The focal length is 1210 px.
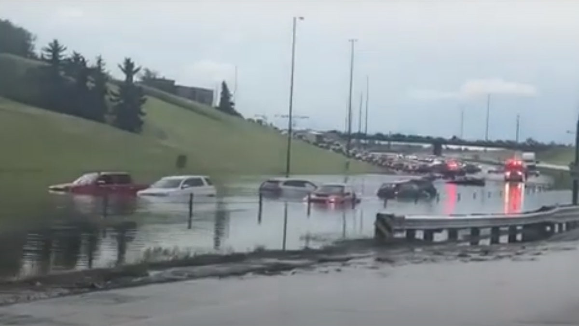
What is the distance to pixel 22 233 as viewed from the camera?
3253cm

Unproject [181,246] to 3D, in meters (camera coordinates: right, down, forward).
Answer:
(-2.67, 2.06, 29.88)

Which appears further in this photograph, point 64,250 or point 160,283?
point 64,250

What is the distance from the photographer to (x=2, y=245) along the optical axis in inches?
1129

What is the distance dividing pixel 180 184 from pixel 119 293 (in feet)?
137

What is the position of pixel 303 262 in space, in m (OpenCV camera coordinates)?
(0.29, 2.12, 25.83)

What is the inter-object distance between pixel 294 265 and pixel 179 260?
235 centimetres

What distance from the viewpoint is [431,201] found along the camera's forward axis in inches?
2665

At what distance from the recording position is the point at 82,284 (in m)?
19.8

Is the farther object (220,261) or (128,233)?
(128,233)

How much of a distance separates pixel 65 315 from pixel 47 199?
37.3 metres

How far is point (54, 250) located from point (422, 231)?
1110cm

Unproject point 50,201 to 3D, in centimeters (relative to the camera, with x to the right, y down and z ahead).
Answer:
(-1008, 161, 5103)

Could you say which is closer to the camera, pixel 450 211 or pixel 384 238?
pixel 384 238

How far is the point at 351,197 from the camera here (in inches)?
2345

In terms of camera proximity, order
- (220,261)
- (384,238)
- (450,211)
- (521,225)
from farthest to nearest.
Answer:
(450,211) → (521,225) → (384,238) → (220,261)

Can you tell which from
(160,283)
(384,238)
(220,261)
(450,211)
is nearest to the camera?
(160,283)

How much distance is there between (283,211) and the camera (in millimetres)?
49219

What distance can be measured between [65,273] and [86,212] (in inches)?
898

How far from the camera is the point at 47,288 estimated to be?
62.6 ft

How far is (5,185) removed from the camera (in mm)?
65000

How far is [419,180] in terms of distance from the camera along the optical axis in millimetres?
72562

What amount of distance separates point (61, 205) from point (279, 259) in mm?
23338
